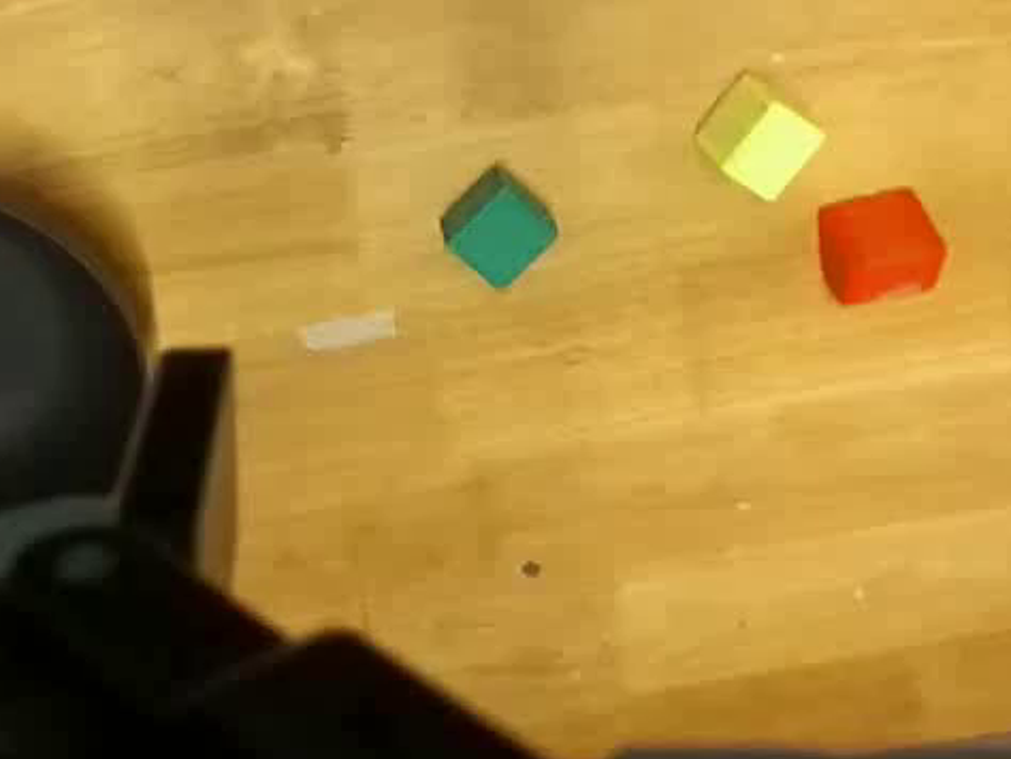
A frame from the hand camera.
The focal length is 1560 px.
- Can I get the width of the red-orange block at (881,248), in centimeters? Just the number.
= 5
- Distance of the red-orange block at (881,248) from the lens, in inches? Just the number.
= 25
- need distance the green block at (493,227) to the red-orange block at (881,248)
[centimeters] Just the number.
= 16
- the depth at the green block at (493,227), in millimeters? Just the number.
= 624
